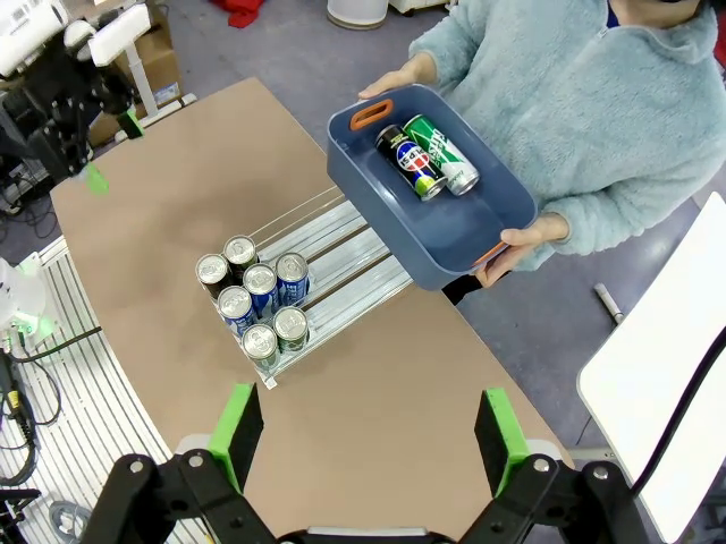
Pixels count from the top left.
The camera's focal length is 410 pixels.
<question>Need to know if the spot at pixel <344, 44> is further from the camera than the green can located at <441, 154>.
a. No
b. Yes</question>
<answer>b</answer>
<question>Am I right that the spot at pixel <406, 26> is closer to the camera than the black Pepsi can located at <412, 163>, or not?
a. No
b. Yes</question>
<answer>a</answer>
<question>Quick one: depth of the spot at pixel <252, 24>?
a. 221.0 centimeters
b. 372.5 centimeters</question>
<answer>a</answer>
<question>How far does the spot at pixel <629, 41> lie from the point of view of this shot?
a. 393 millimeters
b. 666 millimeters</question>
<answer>a</answer>
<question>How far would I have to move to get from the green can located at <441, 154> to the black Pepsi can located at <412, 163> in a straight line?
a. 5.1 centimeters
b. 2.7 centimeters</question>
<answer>a</answer>
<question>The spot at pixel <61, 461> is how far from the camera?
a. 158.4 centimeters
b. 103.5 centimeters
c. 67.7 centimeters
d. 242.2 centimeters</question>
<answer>c</answer>
